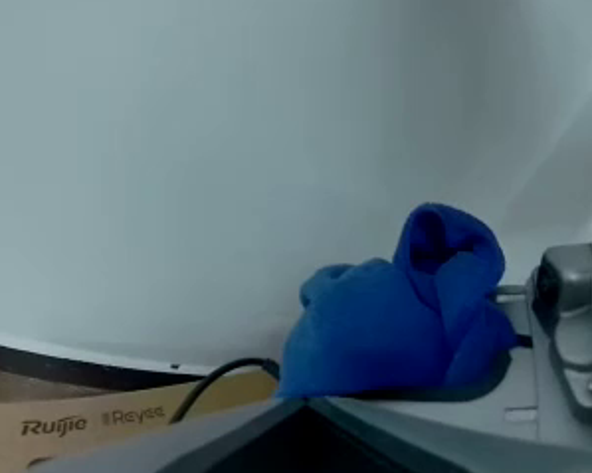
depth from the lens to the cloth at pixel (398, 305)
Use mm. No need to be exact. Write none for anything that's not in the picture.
Roughly 126 mm from the viewpoint.

